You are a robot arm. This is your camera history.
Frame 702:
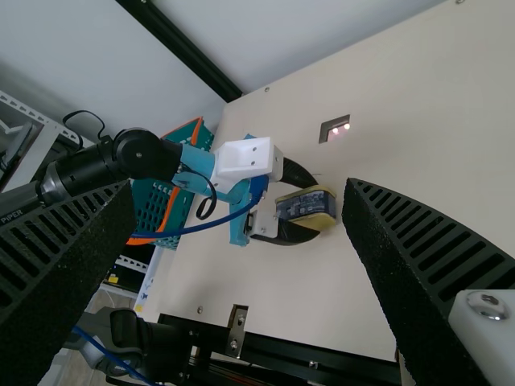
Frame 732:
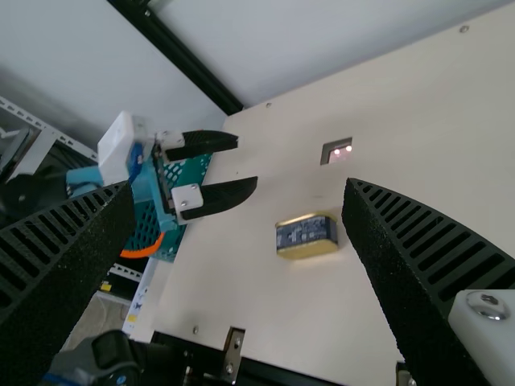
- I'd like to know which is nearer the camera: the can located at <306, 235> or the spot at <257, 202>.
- the can located at <306, 235>
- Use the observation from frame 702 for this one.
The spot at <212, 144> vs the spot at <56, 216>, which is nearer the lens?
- the spot at <56, 216>
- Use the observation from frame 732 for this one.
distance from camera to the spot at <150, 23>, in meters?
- 0.736 m
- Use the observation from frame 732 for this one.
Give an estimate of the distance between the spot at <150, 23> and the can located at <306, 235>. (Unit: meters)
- 0.623 m
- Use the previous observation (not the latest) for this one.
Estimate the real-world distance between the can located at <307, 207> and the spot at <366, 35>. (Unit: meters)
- 0.464 m
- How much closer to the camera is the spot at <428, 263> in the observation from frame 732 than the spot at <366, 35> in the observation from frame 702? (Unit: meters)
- 0.622 m
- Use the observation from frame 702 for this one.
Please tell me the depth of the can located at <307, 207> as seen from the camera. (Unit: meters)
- 0.480 m
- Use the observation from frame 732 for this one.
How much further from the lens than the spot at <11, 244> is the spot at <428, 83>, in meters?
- 0.460 m
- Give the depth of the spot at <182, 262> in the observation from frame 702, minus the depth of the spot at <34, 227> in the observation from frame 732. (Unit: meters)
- 0.640 m
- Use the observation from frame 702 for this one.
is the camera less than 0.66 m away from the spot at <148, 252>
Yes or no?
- no
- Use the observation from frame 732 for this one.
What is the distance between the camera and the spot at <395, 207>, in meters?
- 0.096 m
